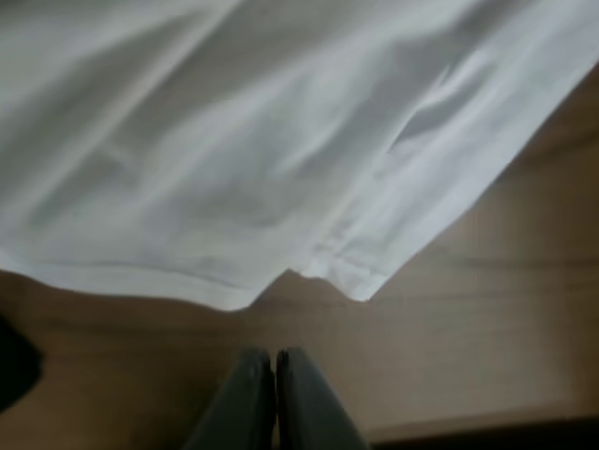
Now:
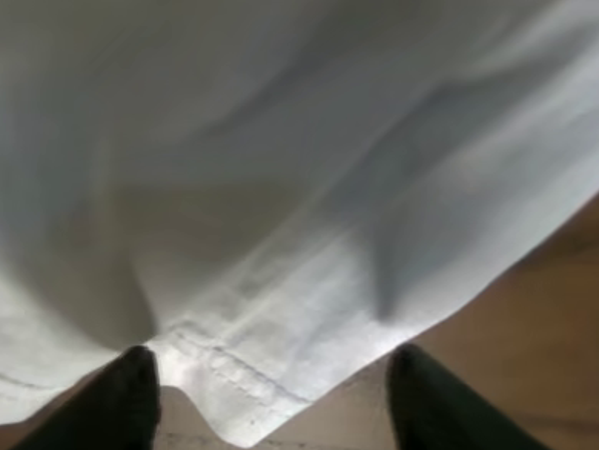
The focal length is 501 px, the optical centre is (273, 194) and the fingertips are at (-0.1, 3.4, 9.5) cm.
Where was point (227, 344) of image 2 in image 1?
[341, 252]
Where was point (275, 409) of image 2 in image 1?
[374, 280]
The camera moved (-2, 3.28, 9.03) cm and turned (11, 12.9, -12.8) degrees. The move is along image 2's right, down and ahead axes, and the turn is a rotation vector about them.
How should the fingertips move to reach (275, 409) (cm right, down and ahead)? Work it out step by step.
In image 1: (374, 280)
Lens distortion: small
Corrected for the turn = (374, 280) rotated by (-11, -12.9, 12.8) degrees = (229, 390)
Parallax in x = 229 - 275 = -46 px
Pixels from centre = 229 - 273 = -44 px
Depth = (focal length * move right - pixels from centre * move ahead) / parallax = (501 * (-2) - (-44) * 9.03) / (-46) = (-1002 - (-397.32)) / (-46) = -604.68 / (-46) = 13.1 cm
Right of the camera = (x - centre x) * depth / focal length = (275 - 273) * 13.1 / 501 = 0.1 cm
Down from the camera = (y - centre y) * depth / focal length = (409 - 194) * 13.1 / 501 = 5.6 cm
From the fingertips = (right, down, depth) - fingertips = (0.1, 5.6, 13.1) - (-0.1, 3.4, 9.5) = (0.2, 2.2, 3.6) cm
Between the fingers? no
